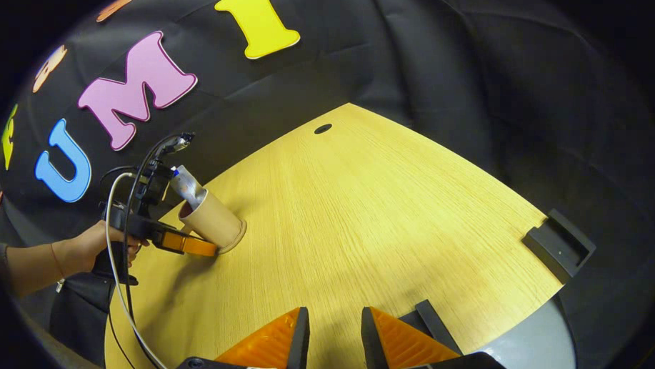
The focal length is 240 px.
| less depth (pixel x=378, y=367 vs pixel x=223, y=56) | pixel x=378, y=367 |
| camera-to-pixel x=274, y=330 distance (cm) | 10.0 |
| distance camera to pixel x=313, y=242 (cm) | 29.8 |
| range pixel x=383, y=174 to pixel x=495, y=302 (cm) | 25.6 |
| pixel x=303, y=185 depth estimate (cm) | 43.2 |
| deeper of pixel x=383, y=174 and pixel x=495, y=302 | pixel x=383, y=174 |
